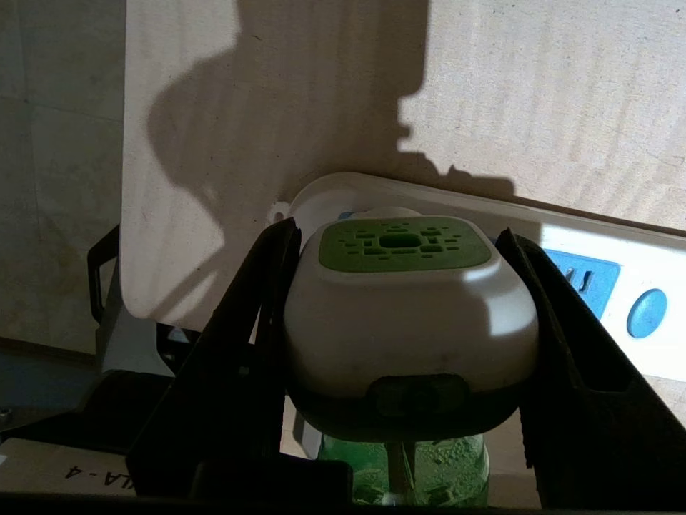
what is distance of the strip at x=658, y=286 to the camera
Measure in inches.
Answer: 6.5 in
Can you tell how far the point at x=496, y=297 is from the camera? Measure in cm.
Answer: 8.3 cm
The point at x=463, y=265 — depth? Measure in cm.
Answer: 8.7 cm
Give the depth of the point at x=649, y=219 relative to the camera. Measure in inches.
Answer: 7.0 in
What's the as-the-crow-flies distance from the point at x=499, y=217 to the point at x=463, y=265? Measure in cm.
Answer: 8.4 cm
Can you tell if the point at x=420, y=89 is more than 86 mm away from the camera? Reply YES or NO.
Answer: YES
